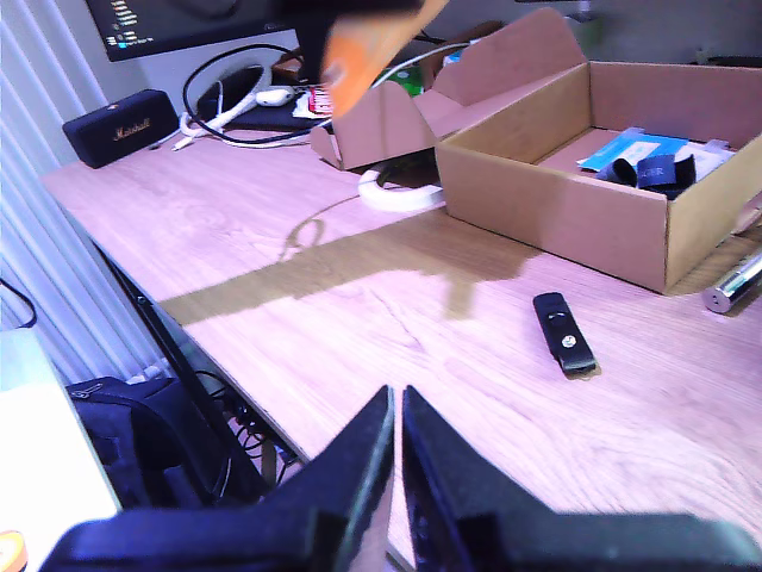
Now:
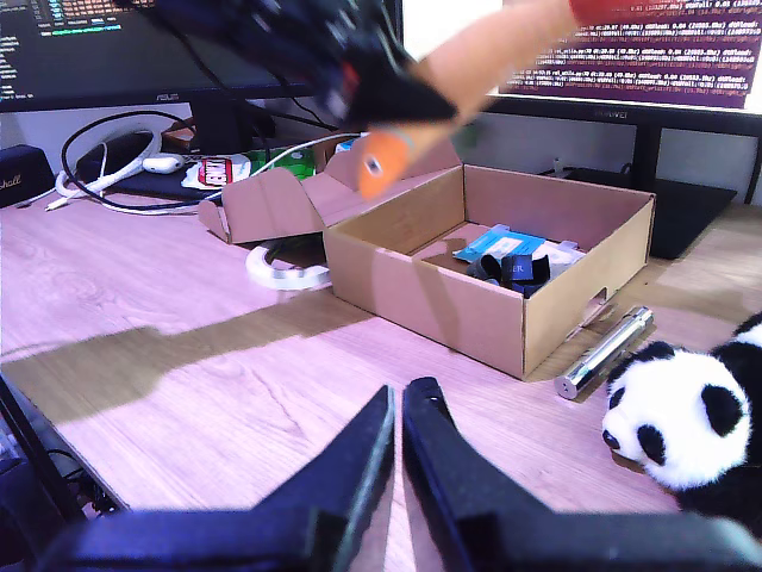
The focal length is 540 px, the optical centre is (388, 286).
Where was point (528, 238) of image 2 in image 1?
[666, 141]
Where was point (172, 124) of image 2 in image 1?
[280, 56]
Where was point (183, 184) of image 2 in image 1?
[295, 114]
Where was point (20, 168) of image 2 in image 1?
[148, 112]
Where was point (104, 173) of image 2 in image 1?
[221, 110]
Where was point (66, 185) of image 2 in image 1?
[189, 125]
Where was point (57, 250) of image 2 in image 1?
[187, 186]
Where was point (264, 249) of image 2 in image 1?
[376, 173]
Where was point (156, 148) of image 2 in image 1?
[267, 81]
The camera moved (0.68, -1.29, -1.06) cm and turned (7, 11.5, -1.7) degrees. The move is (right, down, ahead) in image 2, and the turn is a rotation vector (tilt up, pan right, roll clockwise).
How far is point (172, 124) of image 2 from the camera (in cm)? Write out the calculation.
In image 1: (280, 56)
Lens distortion: small
With the camera's turn undone = (280, 56) rotated by (-7, -11.5, 1.7) degrees = (175, 115)
Parallax in y = 115 − 124 = -9 px, too small to triangulate
Depth ≈ 94.9 cm
